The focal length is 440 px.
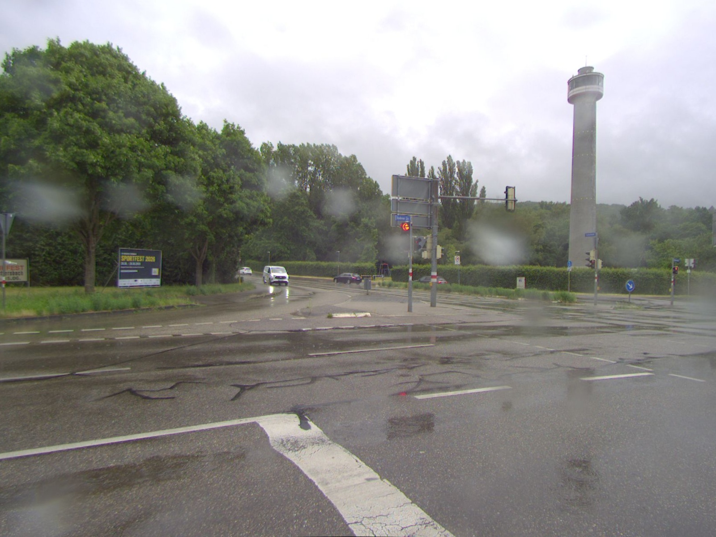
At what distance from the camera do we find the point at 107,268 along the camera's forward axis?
3890 cm

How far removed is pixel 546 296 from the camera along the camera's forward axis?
30.0m

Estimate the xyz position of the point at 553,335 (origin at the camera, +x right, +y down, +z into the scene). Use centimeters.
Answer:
(487, 161, 1100)

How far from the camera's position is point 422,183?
2175 cm

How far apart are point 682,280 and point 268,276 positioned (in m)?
45.5

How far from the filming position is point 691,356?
8.40 m

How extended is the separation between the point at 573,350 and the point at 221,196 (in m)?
24.0

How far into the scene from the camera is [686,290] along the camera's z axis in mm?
44997

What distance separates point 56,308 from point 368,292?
54.1ft

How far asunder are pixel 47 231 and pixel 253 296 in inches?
933

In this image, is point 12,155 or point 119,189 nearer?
point 12,155

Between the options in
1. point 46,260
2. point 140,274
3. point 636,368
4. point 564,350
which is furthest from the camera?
point 46,260

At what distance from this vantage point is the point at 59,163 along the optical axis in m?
17.1

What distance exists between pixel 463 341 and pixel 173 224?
84.6 ft

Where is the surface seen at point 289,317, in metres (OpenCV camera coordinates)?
(-2.15, 1.47, 13.81)

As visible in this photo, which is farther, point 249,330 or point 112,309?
point 112,309

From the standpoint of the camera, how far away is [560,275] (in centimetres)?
4940

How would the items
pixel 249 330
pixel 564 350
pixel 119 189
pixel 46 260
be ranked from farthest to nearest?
pixel 46 260
pixel 119 189
pixel 249 330
pixel 564 350

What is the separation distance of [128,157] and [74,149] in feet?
6.38

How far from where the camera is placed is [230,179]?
29.0 m

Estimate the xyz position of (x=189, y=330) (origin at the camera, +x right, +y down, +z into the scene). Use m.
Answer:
(-4.26, 1.49, 11.05)

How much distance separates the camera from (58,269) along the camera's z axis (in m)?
36.6

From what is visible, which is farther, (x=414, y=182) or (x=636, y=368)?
(x=414, y=182)
